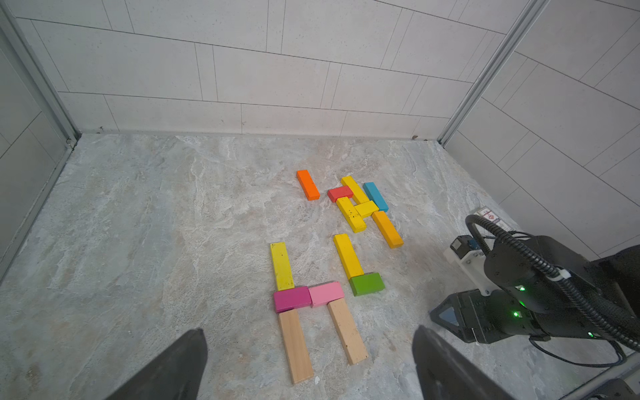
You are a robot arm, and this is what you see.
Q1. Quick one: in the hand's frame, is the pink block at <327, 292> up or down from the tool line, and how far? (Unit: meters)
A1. You'd move 0.204 m down.

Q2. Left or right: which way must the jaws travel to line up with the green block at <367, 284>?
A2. My answer: right.

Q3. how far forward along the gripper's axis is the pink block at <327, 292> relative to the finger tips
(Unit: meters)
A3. Approximately 0.220 m.

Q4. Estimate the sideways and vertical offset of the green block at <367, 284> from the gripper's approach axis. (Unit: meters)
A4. Go 0.105 m right and 0.212 m down.

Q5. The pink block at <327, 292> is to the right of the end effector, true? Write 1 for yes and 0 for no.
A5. 1

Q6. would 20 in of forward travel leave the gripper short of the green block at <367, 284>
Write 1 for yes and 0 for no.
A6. 0

